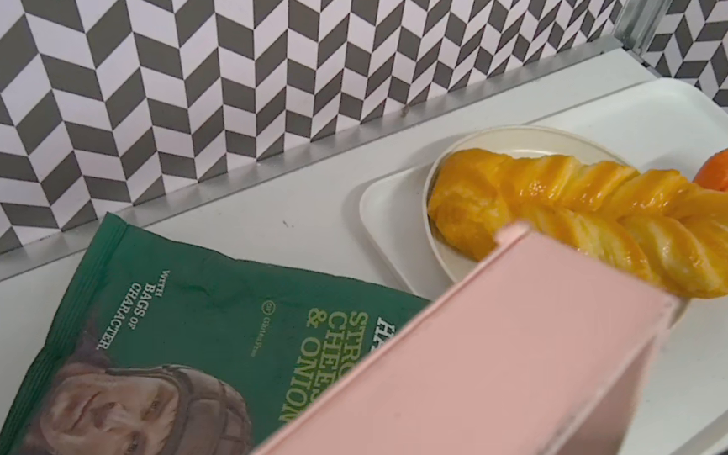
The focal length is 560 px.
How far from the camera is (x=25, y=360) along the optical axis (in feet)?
1.071

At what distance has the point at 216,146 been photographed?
16.04 inches

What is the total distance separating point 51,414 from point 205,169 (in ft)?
0.620

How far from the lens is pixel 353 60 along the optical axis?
43.5 cm

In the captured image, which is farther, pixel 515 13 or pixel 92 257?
pixel 515 13

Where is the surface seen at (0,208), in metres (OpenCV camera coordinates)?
(-0.218, -0.007, 0.342)

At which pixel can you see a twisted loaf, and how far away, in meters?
[606,216], 0.384 meters

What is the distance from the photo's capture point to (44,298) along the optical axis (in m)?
0.358

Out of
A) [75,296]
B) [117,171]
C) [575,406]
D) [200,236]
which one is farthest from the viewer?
[200,236]

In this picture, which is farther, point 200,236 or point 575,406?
point 200,236

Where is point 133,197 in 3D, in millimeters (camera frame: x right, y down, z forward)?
(-157, -16, 392)

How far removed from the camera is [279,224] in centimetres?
42.2

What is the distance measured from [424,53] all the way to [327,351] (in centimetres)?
25.2

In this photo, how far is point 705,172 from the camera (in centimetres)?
45.7

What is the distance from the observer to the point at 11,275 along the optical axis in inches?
14.42

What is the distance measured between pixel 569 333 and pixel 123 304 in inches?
12.23

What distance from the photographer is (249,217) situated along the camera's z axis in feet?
1.388

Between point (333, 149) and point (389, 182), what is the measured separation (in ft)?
0.172
